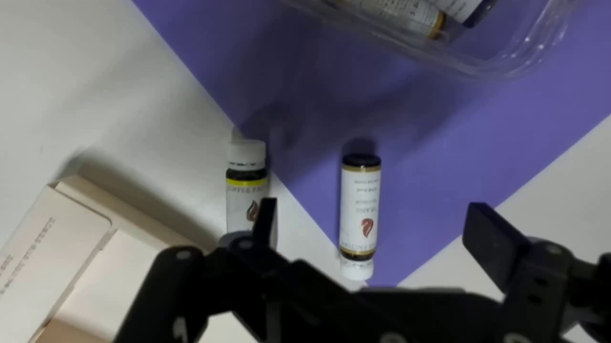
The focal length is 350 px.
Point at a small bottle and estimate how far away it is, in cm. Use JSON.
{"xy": [361, 165], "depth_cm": 21.1}
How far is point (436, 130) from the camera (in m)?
0.234
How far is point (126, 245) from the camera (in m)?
0.208
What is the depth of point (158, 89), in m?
0.193
